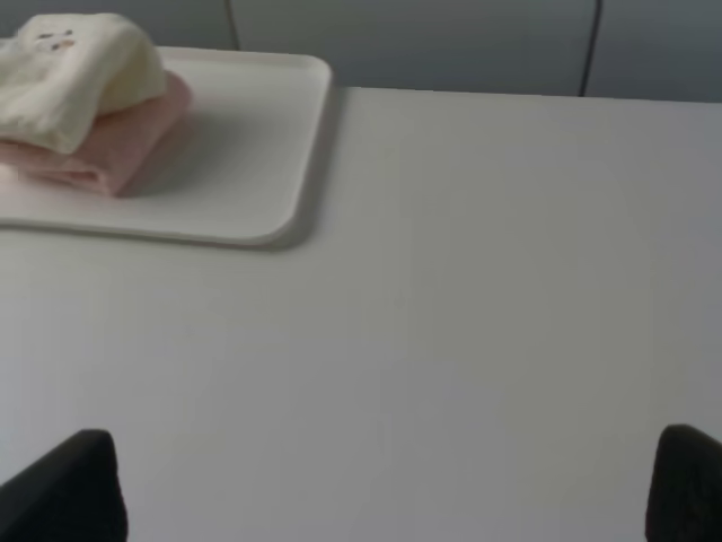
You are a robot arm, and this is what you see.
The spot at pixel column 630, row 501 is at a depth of 37.0 cm.
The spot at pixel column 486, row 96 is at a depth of 58.7 cm.
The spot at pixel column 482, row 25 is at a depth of 63.3 cm.
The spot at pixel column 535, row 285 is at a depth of 45.9 cm.
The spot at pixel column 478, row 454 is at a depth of 38.4 cm.
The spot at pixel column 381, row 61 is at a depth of 67.3 cm.
